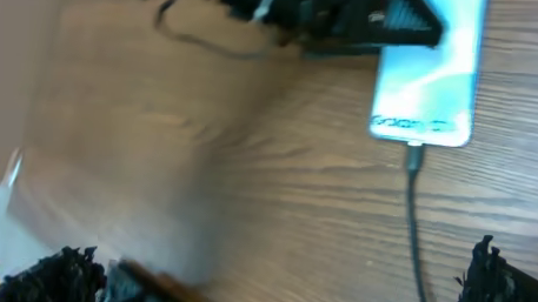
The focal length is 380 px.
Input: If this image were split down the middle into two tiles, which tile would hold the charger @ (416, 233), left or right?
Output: Right
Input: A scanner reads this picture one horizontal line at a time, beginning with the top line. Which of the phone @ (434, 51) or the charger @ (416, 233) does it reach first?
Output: The phone
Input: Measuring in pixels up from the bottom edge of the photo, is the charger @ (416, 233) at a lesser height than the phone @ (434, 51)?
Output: Yes
